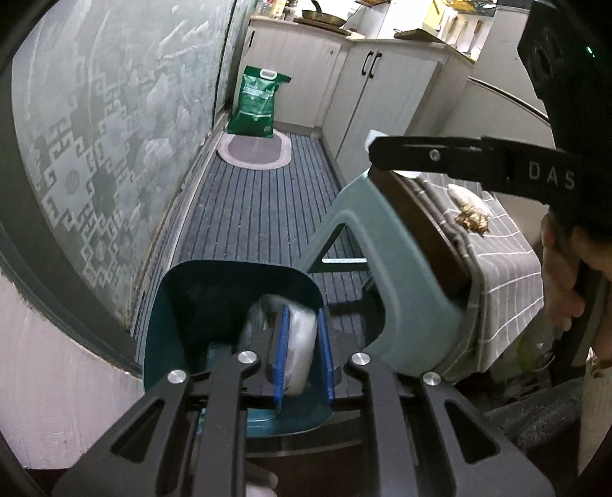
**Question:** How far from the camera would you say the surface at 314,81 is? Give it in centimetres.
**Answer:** about 111.2 centimetres

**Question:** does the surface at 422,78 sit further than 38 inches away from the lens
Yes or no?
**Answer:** no

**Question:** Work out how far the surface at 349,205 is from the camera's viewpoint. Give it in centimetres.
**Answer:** about 30.2 centimetres

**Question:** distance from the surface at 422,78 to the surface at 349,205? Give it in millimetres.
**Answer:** about 532 millimetres

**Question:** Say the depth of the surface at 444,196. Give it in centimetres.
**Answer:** about 26.2 centimetres

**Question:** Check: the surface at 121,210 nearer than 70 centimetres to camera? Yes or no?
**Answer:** yes

